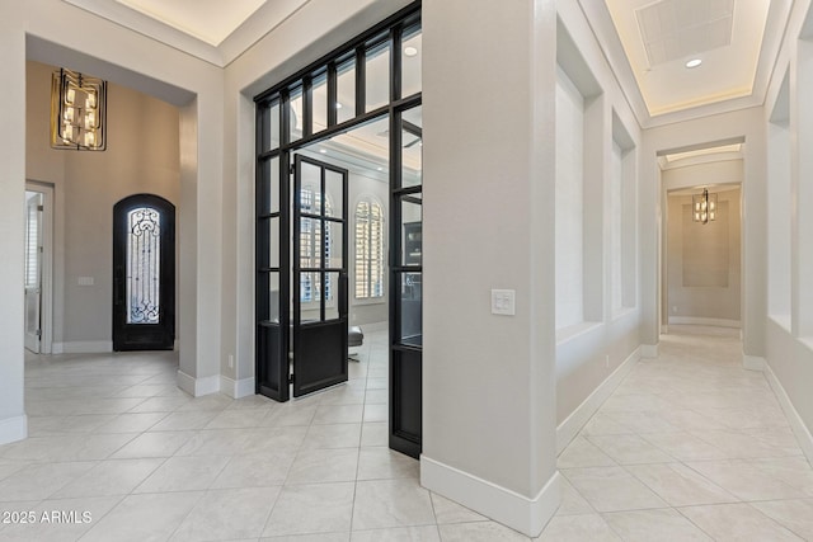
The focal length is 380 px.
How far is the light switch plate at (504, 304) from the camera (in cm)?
187.3
